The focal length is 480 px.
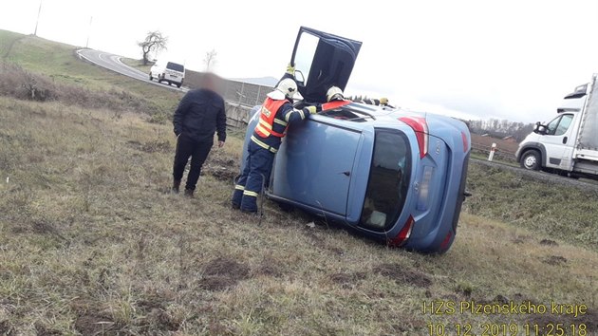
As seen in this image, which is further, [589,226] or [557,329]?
[589,226]

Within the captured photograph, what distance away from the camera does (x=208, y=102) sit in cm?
602

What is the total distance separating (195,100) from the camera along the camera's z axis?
598 centimetres

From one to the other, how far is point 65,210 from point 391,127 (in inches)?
126

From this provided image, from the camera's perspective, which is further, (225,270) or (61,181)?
(61,181)

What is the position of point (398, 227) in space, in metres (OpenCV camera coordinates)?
(1.00, 0.60, 4.81)

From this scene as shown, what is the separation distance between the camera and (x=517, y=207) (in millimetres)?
11469

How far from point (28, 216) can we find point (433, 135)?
375 centimetres

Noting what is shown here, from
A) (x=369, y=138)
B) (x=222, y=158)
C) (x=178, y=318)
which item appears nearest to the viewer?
(x=178, y=318)

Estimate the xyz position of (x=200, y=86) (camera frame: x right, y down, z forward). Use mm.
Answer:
(-1271, -1050, 6184)

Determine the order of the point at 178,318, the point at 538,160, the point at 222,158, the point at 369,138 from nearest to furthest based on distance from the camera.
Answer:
the point at 178,318 < the point at 369,138 < the point at 222,158 < the point at 538,160

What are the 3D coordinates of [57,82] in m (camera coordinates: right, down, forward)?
(-9.70, -3.45, 19.19)

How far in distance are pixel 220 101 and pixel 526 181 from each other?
979cm

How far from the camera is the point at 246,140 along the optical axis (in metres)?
6.37

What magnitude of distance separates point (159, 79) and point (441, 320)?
32.0m

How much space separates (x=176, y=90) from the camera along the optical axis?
26891 mm

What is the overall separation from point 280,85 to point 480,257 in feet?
10.3

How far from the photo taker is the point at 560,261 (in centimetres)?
650

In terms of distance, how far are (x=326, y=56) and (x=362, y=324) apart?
4333 millimetres

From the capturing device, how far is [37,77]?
1670cm

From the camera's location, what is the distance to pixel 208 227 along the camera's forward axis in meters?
4.58

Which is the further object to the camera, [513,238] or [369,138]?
[513,238]

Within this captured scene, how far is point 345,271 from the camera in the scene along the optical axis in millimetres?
3922
